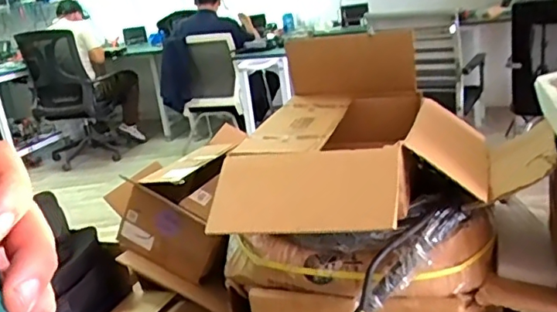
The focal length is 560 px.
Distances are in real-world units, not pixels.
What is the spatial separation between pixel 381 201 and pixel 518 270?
21.90 inches

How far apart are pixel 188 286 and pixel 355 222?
0.71m

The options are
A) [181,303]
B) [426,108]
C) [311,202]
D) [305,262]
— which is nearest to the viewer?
[311,202]

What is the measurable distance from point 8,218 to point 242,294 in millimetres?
1265

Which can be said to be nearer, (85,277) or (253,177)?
(253,177)

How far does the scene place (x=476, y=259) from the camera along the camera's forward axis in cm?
132.1

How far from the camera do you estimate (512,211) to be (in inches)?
54.90

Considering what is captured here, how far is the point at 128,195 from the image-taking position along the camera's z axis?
1742 millimetres

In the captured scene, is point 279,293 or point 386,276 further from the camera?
point 279,293

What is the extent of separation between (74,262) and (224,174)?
740 millimetres

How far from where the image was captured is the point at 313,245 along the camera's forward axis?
131.1 cm

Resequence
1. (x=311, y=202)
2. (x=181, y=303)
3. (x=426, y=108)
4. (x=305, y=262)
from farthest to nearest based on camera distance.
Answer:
(x=181, y=303)
(x=426, y=108)
(x=305, y=262)
(x=311, y=202)

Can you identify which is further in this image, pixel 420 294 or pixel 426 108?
pixel 426 108

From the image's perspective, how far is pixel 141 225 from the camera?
164.3cm

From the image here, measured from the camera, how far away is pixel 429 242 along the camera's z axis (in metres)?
1.23

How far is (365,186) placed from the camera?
3.704ft

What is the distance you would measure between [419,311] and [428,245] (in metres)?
0.15

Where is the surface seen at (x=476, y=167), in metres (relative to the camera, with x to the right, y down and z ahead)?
(0.501, 0.028, 1.409)

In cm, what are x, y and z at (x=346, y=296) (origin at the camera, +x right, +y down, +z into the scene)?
(15.5, 32.1, 127.7)

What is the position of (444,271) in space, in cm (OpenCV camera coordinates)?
(38.0, 26.5, 127.9)

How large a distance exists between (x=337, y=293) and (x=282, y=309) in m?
0.17

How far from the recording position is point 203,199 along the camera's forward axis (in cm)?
166.7

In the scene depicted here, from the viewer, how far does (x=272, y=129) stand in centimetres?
162.7
